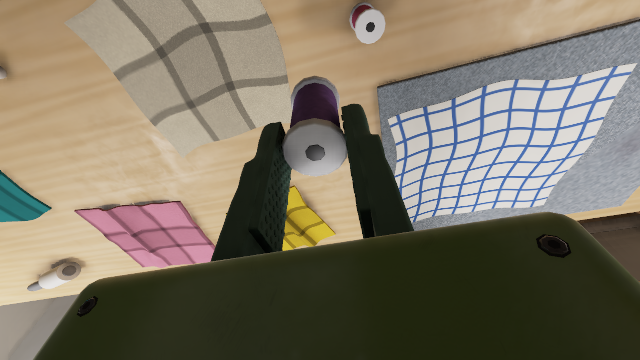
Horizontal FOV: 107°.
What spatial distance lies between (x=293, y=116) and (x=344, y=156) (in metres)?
0.036

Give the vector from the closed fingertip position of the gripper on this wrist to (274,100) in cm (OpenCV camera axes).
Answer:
(-6.8, -8.8, 22.9)

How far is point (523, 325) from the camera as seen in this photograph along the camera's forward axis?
33 millimetres

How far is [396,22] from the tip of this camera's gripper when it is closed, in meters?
0.253

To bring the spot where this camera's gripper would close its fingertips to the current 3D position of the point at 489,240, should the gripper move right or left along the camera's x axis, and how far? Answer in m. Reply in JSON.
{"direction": "right", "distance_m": 0.033}

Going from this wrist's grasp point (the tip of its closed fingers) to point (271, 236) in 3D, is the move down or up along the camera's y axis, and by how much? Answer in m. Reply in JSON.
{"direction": "down", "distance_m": 0.056}

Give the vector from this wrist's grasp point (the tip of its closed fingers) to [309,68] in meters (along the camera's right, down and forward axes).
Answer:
(-0.012, -0.124, 0.199)

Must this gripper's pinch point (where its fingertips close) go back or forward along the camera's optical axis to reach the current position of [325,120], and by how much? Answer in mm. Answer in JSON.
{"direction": "back", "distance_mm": 33}

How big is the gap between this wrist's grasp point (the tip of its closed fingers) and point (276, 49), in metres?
0.236

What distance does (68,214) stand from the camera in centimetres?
54.8

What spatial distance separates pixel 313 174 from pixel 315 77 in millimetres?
64

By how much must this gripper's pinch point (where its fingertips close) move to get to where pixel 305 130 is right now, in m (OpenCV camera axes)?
(-0.004, 0.013, -0.034)

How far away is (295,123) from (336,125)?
0.067ft

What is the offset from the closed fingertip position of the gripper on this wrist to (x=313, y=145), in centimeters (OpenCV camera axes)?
(0.0, 1.9, -2.8)

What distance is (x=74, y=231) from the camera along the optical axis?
1.941ft

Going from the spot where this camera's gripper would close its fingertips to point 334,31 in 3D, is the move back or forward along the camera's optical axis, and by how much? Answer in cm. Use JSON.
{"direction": "forward", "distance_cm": 16.9}

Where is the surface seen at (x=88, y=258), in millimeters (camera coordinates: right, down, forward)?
(-659, 223, 678)

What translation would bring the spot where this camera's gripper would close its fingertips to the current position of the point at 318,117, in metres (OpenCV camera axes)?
(0.002, 0.006, -0.027)

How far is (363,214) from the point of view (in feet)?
0.237

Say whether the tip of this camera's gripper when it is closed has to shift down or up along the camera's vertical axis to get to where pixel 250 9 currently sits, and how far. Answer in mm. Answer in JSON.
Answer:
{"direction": "up", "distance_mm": 173}
